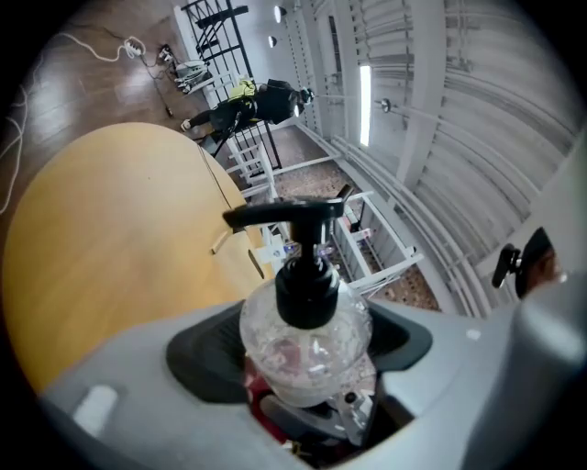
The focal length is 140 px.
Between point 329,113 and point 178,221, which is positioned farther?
point 329,113

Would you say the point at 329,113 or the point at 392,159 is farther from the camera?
the point at 329,113

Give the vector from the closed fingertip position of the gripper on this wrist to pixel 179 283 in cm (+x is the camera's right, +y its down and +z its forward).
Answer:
(-23.9, 4.2, 9.7)

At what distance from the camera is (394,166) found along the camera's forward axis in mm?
2021

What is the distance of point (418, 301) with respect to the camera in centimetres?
126.4

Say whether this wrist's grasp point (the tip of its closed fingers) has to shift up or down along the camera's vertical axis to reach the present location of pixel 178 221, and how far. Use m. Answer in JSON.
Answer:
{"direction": "up", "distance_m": 0.079}

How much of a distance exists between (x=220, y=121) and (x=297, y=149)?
325.7 centimetres

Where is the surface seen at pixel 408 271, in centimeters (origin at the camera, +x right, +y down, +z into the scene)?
(141.6, 49.7, 150.4)

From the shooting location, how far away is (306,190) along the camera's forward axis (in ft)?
9.171

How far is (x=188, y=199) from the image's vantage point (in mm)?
288

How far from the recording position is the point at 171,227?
0.734 feet

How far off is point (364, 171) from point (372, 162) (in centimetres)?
53.2

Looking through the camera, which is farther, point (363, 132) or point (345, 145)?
point (345, 145)

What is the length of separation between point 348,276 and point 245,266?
1545 mm

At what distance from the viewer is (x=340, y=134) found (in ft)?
10.500

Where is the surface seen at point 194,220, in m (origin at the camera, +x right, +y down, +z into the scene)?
(-0.266, -0.032, 0.299)

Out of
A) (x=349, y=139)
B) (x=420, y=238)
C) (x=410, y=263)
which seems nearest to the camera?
(x=410, y=263)

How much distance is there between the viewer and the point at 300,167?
10.903ft

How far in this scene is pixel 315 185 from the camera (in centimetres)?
282.7

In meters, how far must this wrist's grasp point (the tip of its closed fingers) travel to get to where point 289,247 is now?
0.614

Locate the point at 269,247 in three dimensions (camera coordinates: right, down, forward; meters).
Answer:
(-0.158, 0.072, 0.693)

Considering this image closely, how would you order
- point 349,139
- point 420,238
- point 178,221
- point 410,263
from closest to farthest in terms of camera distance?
point 178,221, point 410,263, point 420,238, point 349,139

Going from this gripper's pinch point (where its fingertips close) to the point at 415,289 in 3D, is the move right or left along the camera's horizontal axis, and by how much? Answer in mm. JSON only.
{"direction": "right", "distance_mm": 1432}

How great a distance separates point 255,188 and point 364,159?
2221 millimetres

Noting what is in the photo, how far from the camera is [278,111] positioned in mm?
1244

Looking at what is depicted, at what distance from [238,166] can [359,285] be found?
7.551ft

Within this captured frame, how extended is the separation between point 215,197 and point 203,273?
0.264 m
